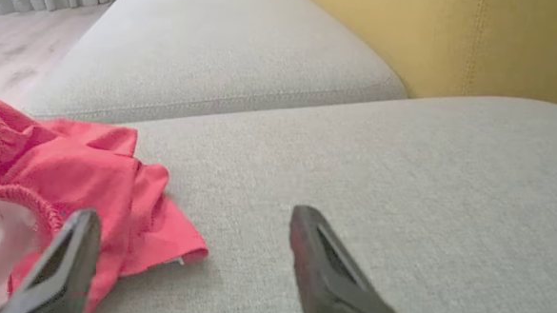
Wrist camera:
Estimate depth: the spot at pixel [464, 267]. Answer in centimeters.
26.0 cm
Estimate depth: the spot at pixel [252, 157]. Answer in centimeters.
36.6 cm
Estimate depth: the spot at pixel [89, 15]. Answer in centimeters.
301.1 cm
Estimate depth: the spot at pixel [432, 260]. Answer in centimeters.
26.4 cm
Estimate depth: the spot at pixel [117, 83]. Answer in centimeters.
64.0 cm
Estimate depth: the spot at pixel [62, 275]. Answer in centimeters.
7.7 cm
